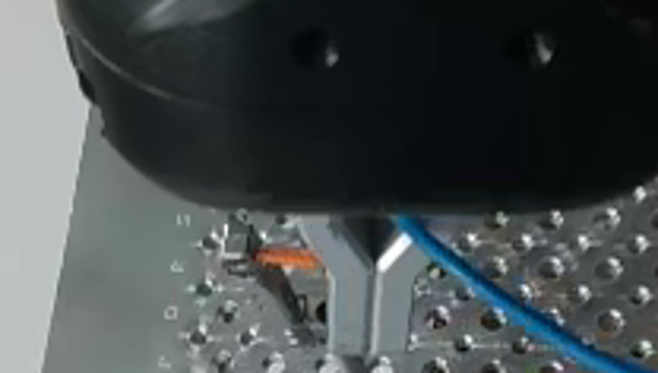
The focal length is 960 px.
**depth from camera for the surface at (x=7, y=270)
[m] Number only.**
0.391

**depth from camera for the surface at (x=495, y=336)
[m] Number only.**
0.345

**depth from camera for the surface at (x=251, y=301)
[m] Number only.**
0.366

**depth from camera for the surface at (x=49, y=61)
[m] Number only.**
0.441

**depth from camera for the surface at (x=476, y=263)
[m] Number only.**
0.360

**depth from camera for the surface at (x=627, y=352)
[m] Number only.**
0.336

